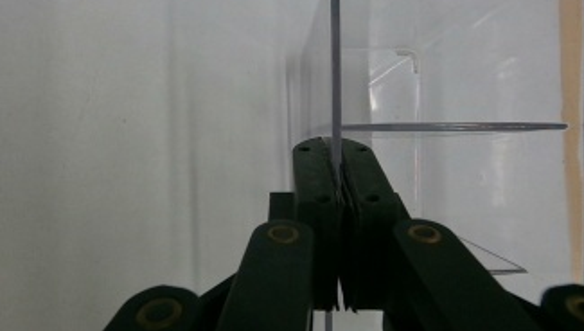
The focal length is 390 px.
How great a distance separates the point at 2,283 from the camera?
0.143m

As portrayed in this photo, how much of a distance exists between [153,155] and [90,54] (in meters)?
0.047

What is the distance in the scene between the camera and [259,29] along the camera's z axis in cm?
18.6

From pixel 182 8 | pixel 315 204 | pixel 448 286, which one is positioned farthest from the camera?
pixel 182 8

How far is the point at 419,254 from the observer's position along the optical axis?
67 mm

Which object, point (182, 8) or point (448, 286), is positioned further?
point (182, 8)

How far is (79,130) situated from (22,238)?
0.145 ft

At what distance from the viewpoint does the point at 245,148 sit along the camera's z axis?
184 mm

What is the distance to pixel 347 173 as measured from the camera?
0.092 metres

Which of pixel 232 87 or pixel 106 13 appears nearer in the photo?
pixel 106 13

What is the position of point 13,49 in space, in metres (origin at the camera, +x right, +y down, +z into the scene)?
(-0.103, -0.043, 0.142)

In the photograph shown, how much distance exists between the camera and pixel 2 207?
142mm

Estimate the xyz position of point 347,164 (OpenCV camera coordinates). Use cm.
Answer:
(1.3, 0.0, 9.3)

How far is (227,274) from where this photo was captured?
18.2cm

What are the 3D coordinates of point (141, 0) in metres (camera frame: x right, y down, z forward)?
(-0.064, -0.070, 0.162)

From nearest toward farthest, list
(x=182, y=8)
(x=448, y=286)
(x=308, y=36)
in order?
(x=448, y=286), (x=182, y=8), (x=308, y=36)

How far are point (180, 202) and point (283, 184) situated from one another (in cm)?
5.0

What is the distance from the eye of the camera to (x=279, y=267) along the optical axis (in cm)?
6.4

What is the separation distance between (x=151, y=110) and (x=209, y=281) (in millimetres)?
80

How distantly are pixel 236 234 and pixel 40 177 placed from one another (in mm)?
83

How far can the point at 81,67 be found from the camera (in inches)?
6.00

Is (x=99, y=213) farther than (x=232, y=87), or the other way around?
(x=232, y=87)

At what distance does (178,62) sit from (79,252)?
0.087m
